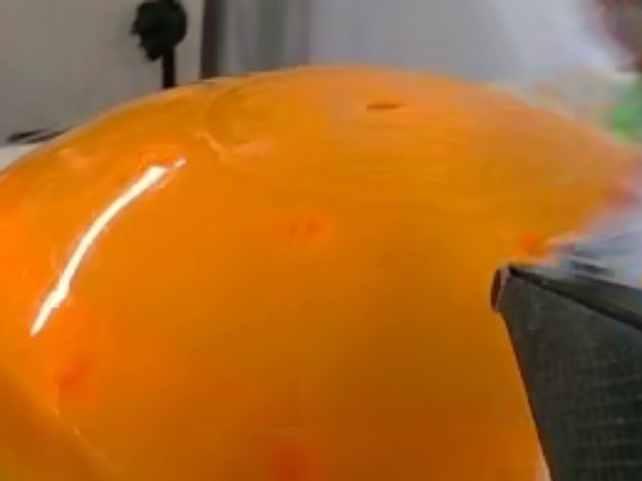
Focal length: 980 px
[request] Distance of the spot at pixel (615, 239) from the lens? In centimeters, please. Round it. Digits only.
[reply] 11
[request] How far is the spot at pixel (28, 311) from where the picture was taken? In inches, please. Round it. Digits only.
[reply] 5
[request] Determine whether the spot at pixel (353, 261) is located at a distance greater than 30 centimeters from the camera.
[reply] no
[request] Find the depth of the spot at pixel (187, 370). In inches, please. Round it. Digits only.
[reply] 5
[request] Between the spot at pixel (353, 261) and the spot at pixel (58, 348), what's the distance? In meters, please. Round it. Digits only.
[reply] 0.04
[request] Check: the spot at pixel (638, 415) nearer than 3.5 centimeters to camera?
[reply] no
